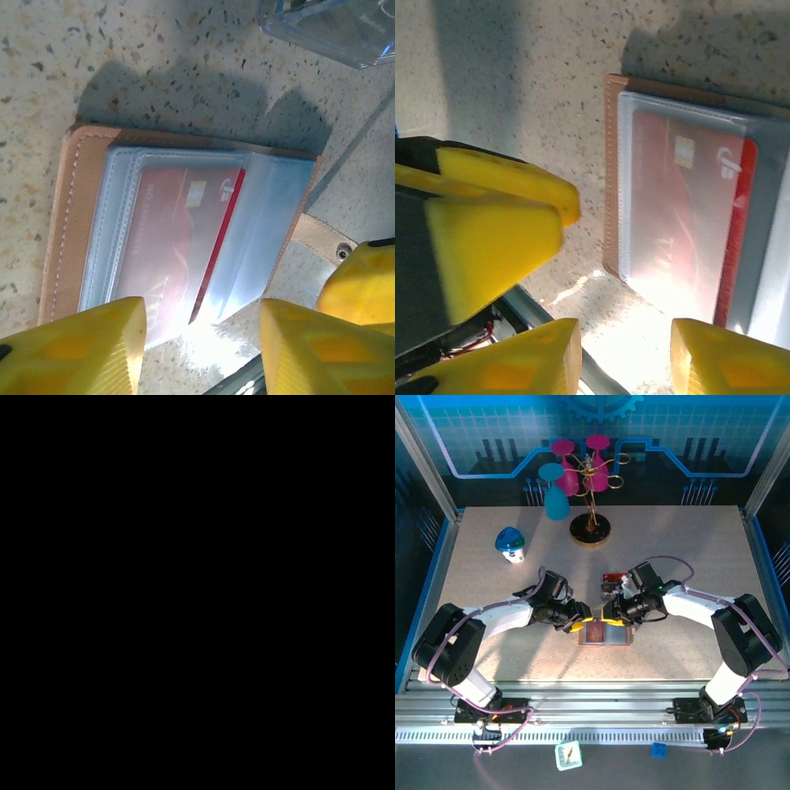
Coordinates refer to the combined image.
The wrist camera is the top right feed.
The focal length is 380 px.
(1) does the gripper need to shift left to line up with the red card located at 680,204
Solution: No
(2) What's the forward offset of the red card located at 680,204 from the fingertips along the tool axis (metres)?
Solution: 0.058 m
